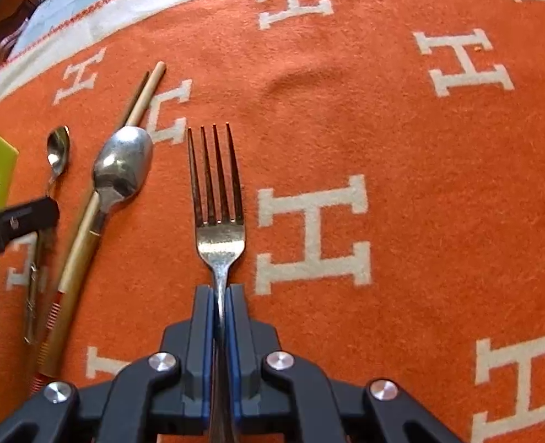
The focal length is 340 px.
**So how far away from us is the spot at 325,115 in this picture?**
148 millimetres.

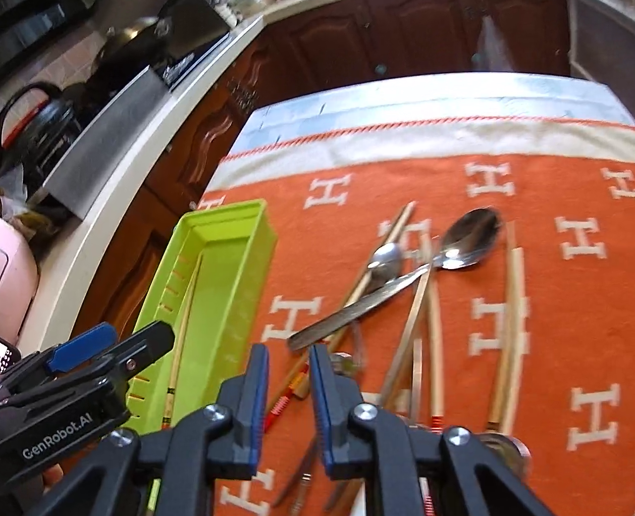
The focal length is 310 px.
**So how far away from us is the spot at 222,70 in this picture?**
614 millimetres.

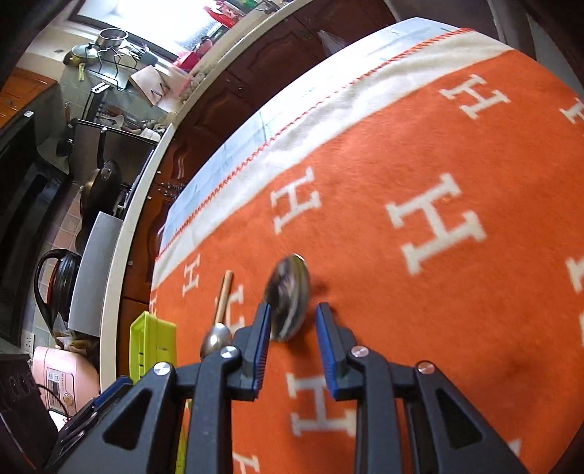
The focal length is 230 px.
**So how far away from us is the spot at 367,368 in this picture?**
67 millimetres.

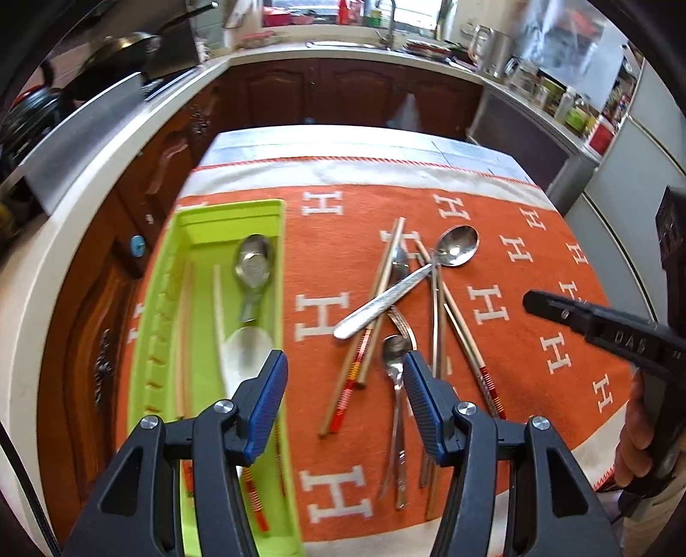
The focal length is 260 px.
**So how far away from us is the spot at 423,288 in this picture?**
253 millimetres.

